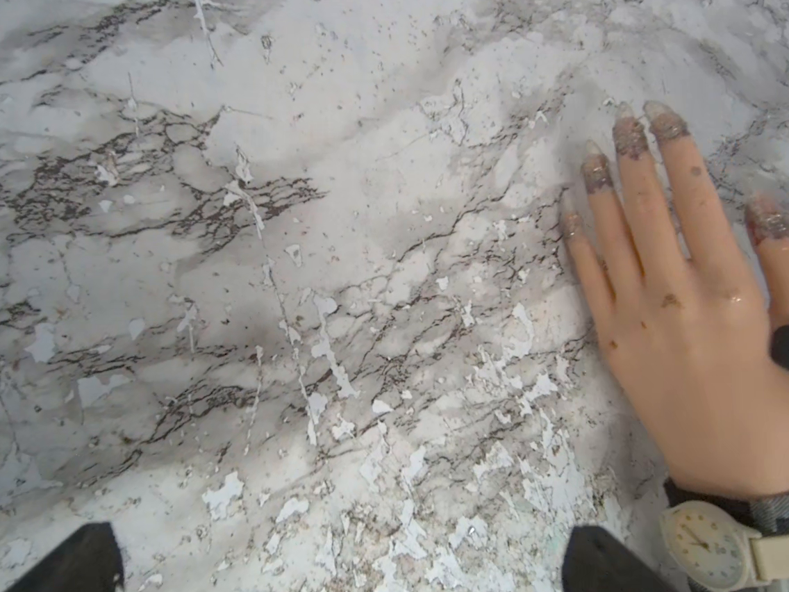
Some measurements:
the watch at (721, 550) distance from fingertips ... 0.197 meters
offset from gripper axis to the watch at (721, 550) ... right by 0.161 meters, down by 0.095 meters
